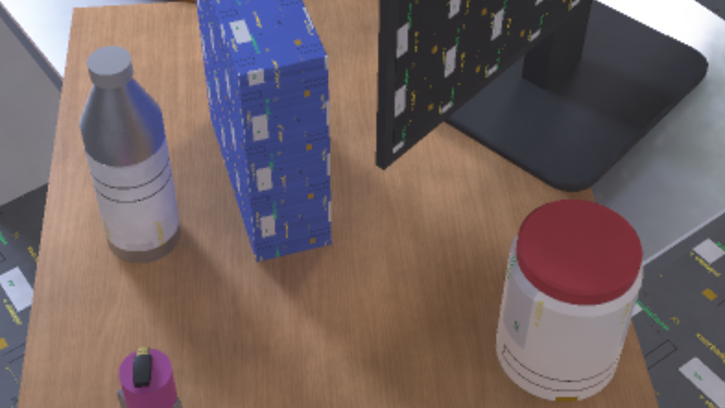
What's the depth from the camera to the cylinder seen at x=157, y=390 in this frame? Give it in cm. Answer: 72.9 centimeters
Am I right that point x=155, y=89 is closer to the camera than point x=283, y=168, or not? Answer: no
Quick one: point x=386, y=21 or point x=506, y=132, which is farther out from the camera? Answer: point x=506, y=132
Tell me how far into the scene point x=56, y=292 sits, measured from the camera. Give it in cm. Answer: 86.8 centimeters
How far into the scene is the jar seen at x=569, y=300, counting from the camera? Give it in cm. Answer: 72.6 centimeters
